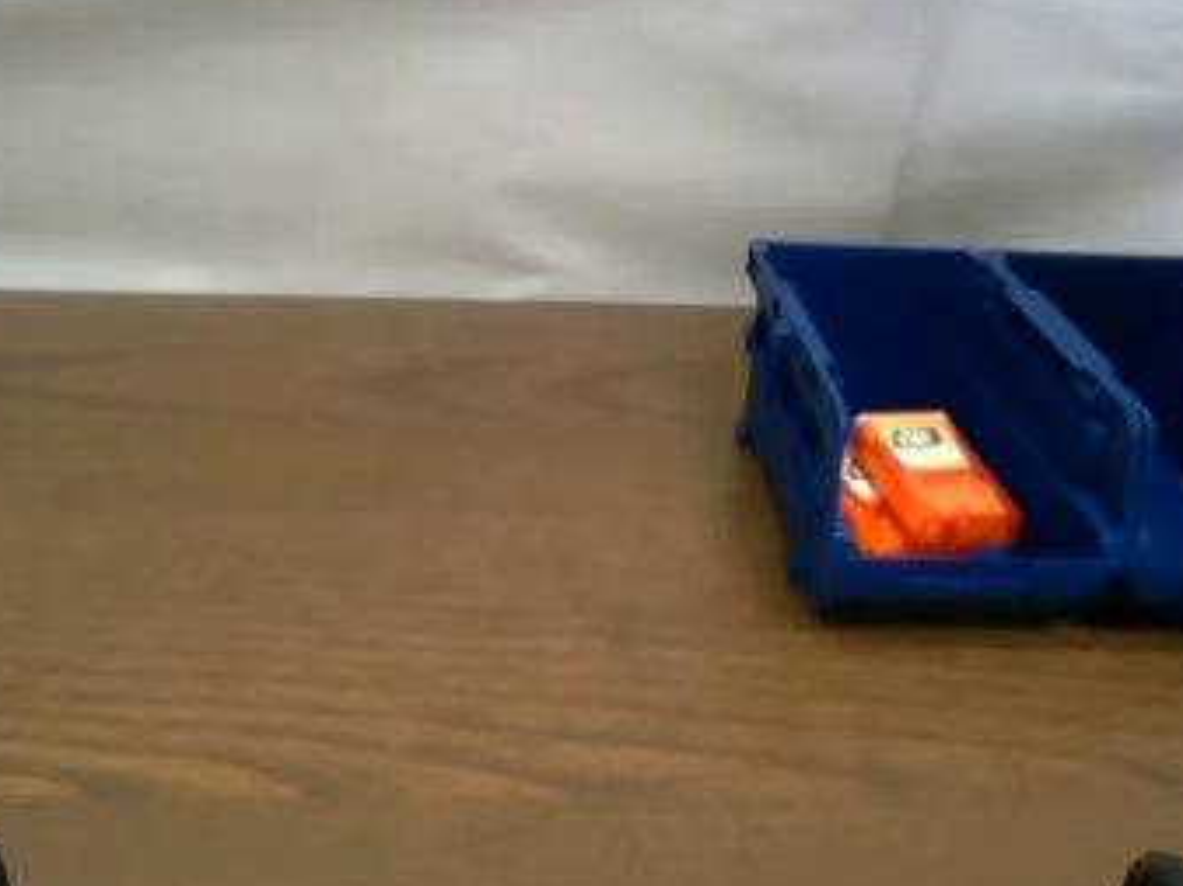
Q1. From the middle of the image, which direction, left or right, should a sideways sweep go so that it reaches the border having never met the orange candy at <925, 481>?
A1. left

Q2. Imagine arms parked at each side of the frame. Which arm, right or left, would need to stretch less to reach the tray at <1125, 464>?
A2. right

